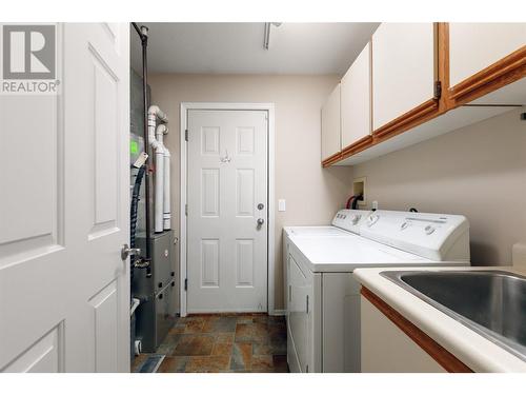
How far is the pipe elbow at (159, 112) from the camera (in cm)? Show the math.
Endpoints: (150, 105), (167, 122)
Actual span ≈ 22.2 cm
Span in pixels = √((167 − 150)² + (122 − 105)²) = 24 px
Focal length ≈ 250 px
Depth = focal length × actual span ÷ span in pixels = 250 × 22.2 ÷ 24 = 231.2 cm
